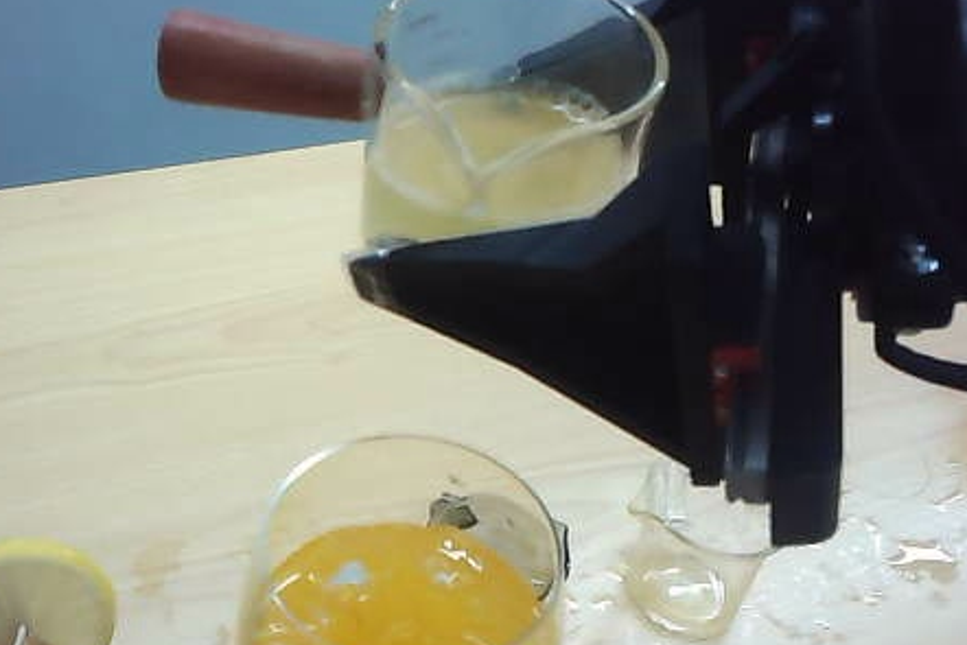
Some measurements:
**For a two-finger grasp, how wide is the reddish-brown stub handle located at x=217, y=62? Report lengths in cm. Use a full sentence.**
The estimated width of the reddish-brown stub handle located at x=217, y=62 is 1.7 cm.

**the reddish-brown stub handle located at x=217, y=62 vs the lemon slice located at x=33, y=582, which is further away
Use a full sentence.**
Seen from the camera, of the reddish-brown stub handle located at x=217, y=62 and the lemon slice located at x=33, y=582 the further one is the lemon slice.

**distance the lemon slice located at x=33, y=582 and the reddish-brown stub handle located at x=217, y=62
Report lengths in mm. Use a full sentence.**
The distance separating the lemon slice located at x=33, y=582 and the reddish-brown stub handle located at x=217, y=62 is roughly 178 mm.

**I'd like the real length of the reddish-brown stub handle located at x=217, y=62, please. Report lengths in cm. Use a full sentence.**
The estimate for the length of the reddish-brown stub handle located at x=217, y=62 is 4.9 cm.

